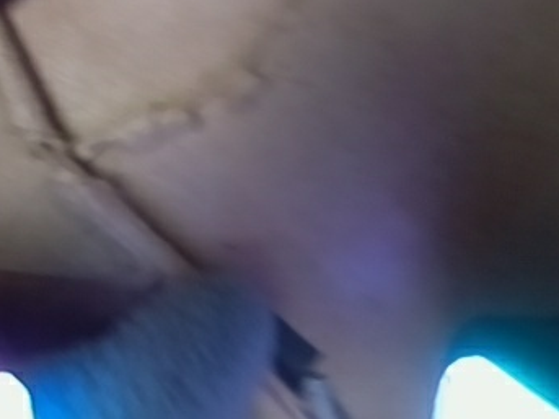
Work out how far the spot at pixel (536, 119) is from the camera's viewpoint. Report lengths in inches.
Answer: 2.6 in.
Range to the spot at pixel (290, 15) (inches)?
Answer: 2.4 in.
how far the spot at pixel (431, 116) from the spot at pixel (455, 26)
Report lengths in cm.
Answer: 1.0 cm.
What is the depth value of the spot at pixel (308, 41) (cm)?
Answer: 6.2 cm.
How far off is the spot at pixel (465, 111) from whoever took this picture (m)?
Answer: 0.065 m.
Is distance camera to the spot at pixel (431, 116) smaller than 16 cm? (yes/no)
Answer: Yes.
